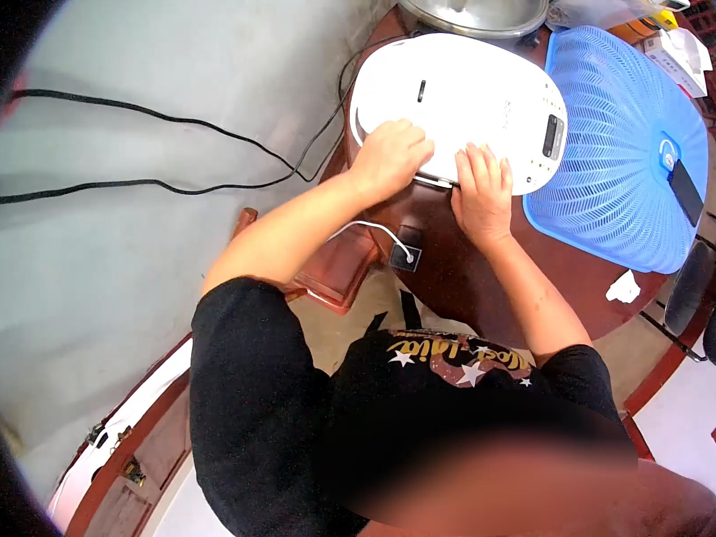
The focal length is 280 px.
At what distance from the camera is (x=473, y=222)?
0.362 meters

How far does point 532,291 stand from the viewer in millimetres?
324

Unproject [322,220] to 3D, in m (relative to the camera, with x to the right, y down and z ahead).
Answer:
(-0.043, -0.056, 0.320)

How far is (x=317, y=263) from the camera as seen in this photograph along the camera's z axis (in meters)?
0.976

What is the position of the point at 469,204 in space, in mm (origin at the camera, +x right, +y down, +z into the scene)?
(152, -90, 350)

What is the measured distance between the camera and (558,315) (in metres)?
0.295

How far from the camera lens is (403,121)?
30.3 centimetres

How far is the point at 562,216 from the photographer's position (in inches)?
16.36

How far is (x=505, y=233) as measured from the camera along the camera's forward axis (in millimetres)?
358

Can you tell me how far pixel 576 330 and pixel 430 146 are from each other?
308mm

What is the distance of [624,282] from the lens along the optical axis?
0.481 meters

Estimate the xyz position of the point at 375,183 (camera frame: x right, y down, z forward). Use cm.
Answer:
(2.0, -10.0, 31.5)

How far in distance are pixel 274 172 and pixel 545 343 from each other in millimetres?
665

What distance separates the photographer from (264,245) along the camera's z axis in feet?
0.982
